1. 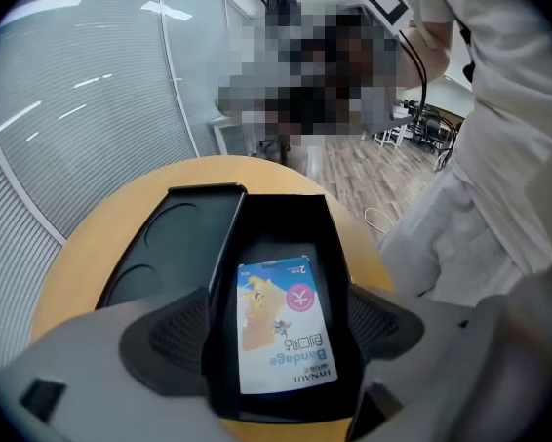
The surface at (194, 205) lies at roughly 200 millimetres from the camera.
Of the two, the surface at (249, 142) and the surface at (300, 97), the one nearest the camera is the surface at (300, 97).
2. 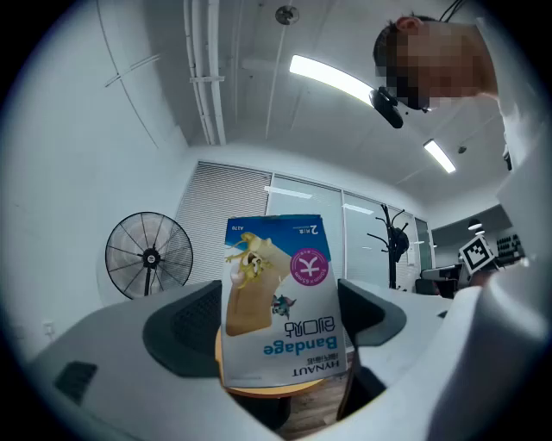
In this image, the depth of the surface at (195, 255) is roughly 1254 millimetres.
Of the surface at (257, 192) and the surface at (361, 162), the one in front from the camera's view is the surface at (257, 192).
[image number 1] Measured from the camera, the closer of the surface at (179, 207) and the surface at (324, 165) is the surface at (179, 207).
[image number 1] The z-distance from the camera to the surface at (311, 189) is 327 millimetres.
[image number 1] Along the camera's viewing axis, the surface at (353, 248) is 197 millimetres out.
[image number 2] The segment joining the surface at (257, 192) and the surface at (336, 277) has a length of 1494 millimetres.
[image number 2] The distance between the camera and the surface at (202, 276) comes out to 1207 millimetres.
